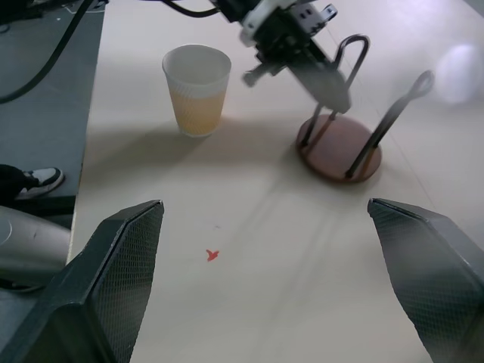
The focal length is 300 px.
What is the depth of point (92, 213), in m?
0.30
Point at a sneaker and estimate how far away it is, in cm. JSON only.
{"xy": [46, 179], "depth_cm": 116.6}
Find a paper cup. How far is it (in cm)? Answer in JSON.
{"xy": [197, 69], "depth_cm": 33.6}
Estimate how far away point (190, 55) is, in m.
0.33
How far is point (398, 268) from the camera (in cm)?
8.4
